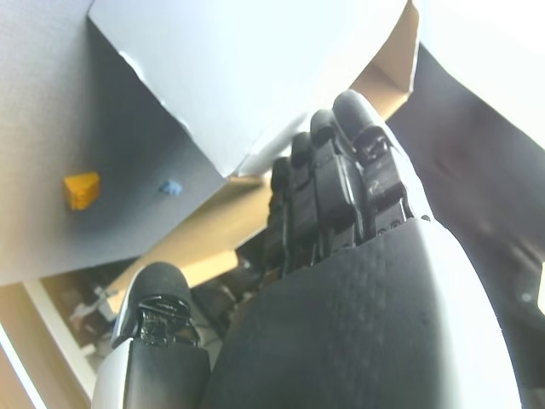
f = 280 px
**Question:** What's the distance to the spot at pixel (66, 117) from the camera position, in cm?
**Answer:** Roughly 24.0 cm.

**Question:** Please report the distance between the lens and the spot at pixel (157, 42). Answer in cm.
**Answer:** Roughly 16.8 cm.

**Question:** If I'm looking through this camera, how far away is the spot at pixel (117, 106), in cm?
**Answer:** Roughly 26.6 cm.

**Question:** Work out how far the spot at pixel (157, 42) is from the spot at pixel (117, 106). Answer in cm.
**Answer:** Roughly 12.9 cm.

